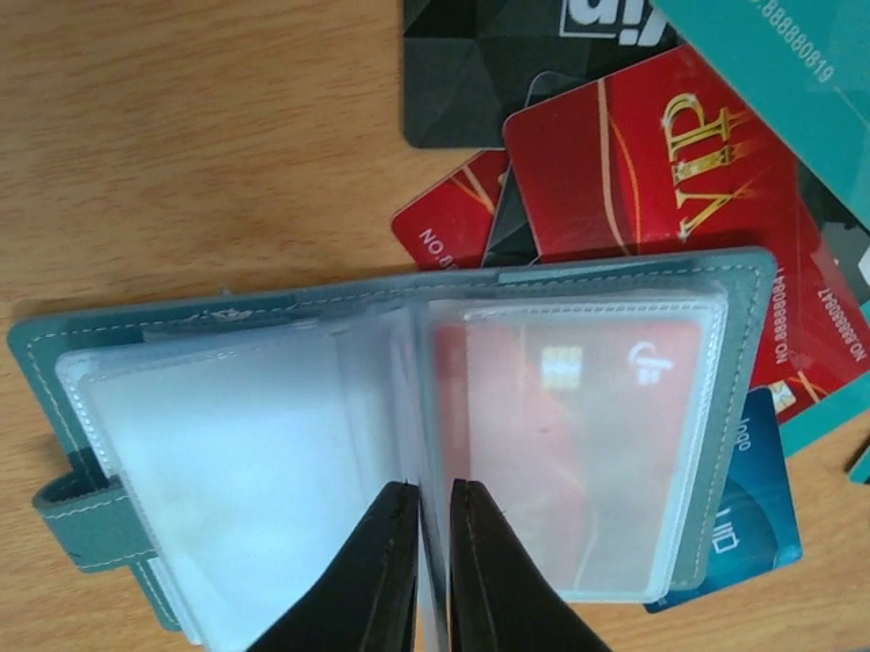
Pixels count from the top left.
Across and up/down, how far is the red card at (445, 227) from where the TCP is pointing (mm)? 2 millimeters to the right; 42 millimeters up.
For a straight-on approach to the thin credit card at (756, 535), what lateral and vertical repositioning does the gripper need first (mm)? 100 millimeters to the right; 60 millimeters down.
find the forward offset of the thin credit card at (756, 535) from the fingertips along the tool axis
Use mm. 49 millimeters.
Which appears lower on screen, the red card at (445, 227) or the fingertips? The fingertips.
